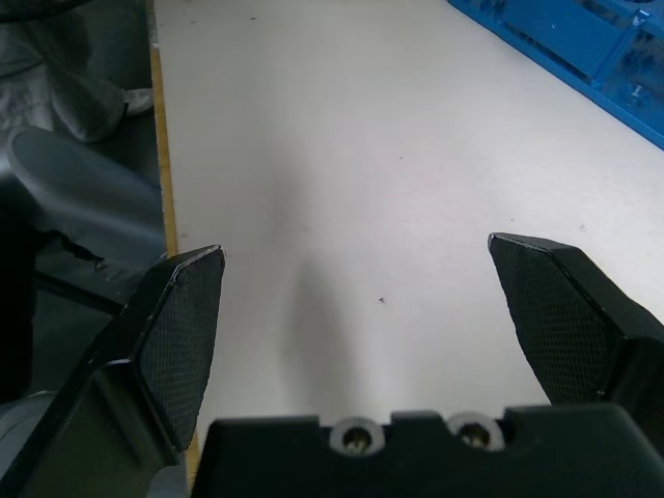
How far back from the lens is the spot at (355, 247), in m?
approximately 0.175 m

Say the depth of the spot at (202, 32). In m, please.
approximately 0.245 m

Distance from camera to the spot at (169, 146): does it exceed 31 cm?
no

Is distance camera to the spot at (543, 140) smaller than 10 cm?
no

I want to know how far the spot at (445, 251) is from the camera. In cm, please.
approximately 17.6 cm

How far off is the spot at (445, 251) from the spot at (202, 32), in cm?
approximately 19.5 cm

